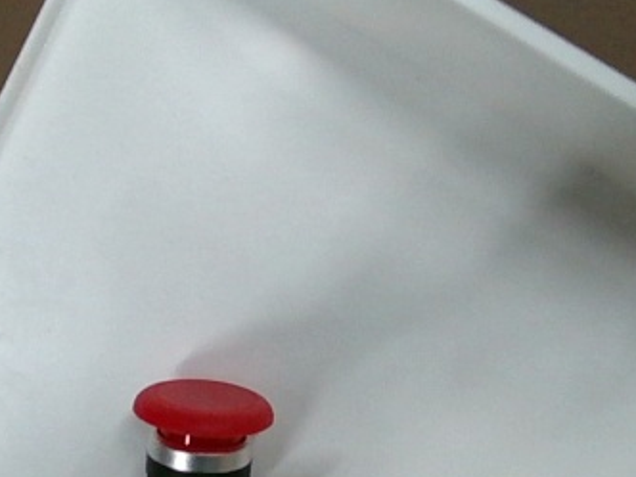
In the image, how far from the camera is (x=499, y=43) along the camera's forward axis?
0.174 meters

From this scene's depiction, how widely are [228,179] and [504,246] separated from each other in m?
0.086

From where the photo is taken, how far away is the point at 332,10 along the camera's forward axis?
0.706ft

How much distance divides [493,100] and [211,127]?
0.081 meters

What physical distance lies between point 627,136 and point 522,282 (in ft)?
0.187

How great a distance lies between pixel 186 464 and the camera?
0.195m

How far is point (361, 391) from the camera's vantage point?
0.746 ft

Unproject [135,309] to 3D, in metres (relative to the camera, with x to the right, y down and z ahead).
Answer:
(-0.055, 0.022, 0.222)

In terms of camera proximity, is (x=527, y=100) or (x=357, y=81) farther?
(x=357, y=81)

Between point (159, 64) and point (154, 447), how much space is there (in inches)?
4.33

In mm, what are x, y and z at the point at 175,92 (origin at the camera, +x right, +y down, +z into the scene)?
(-42, -42, 221)

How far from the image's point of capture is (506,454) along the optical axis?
0.231 meters

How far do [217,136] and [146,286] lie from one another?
1.94 inches

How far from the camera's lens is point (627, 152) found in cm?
20.2

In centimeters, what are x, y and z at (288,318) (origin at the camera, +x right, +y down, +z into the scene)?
(-0.9, 2.5, 22.5)

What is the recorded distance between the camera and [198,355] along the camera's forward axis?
224mm

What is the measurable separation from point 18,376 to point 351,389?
10.2 centimetres

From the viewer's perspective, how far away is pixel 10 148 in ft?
0.715

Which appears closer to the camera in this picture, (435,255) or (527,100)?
(527,100)

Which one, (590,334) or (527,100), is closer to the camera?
(527,100)

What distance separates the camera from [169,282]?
0.730 feet
